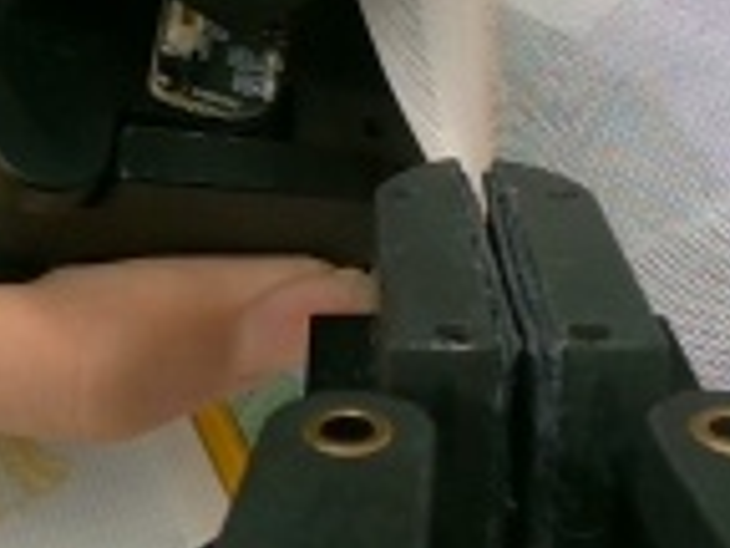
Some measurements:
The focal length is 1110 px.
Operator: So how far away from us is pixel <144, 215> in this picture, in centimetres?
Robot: Around 12.5 cm
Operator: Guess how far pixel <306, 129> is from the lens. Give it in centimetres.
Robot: Around 13.4 cm
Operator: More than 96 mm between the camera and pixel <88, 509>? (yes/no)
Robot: Yes
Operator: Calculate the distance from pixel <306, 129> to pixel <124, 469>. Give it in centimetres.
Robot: Around 9.2 cm
